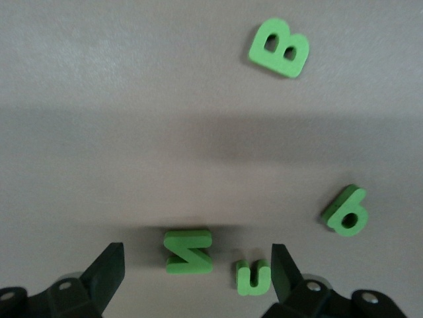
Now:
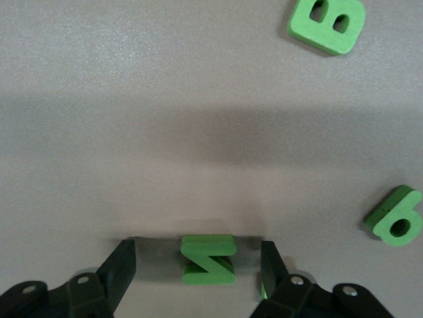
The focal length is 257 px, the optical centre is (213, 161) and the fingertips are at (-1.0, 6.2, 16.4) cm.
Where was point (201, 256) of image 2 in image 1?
[182, 249]
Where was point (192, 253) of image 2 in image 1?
[174, 246]
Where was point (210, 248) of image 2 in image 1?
[189, 241]
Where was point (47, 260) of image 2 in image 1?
[46, 256]
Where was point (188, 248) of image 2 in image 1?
[170, 241]
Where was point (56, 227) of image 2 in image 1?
[54, 226]
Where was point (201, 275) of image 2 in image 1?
[182, 265]
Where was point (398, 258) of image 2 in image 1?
[351, 246]
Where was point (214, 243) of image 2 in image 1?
[193, 237]
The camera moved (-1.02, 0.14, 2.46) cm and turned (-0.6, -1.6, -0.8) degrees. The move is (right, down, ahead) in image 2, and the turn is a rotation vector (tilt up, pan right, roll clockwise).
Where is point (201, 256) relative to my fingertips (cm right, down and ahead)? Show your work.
In image 1: (182, 249)
Lens distortion: small
Without the rotation = (182, 249) rotated by (0.6, 1.6, 0.8) degrees = (188, 245)
Shift in x = 188 − 201 = -13 px
Pixels from centre = 188 − 213 = -25 px
Depth = (focal length × move right − pixels from centre × move ahead) ÷ shift = (257 × (-1.02) − (-25) × 2.46) ÷ (-13) = (-262.14 − (-61.5)) ÷ (-13) = -200.64 ÷ (-13) = 15.4 cm
Right of the camera = (x − centre x) × depth ÷ focal length = (201 − 213) × 15.4 ÷ 257 = -0.7 cm
Down from the camera = (y − centre y) × depth ÷ focal length = (256 − 161) × 15.4 ÷ 257 = 5.7 cm
From the fingertips = (right, down, depth) − fingertips = (-0.7, 5.7, 15.4) − (-1.0, 6.2, 16.4) = (0.3, -0.5, -1.0) cm
Between the fingers? yes
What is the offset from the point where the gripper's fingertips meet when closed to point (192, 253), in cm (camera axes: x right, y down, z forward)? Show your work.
In image 1: (174, 246)
Lens distortion: small
Without the rotation = (174, 246) rotated by (0.6, 1.6, 0.8) degrees = (180, 242)
Shift in x = 180 − 192 = -12 px
Pixels from centre = 180 − 213 = -33 px
Depth = (focal length × move right − pixels from centre × move ahead) ÷ shift = (257 × (-1.02) − (-33) × 2.46) ÷ (-12) = (-262.14 − (-81.18)) ÷ (-12) = -180.96 ÷ (-12) = 15.1 cm
Right of the camera = (x − centre x) × depth ÷ focal length = (192 − 213) × 15.1 ÷ 257 = -1.2 cm
Down from the camera = (y − centre y) × depth ÷ focal length = (253 − 161) × 15.1 ÷ 257 = 5.4 cm
From the fingertips = (right, down, depth) − fingertips = (-1.2, 5.4, 15.1) − (-1.0, 6.2, 16.4) = (-0.2, -0.8, -1.3) cm
Between the fingers? yes
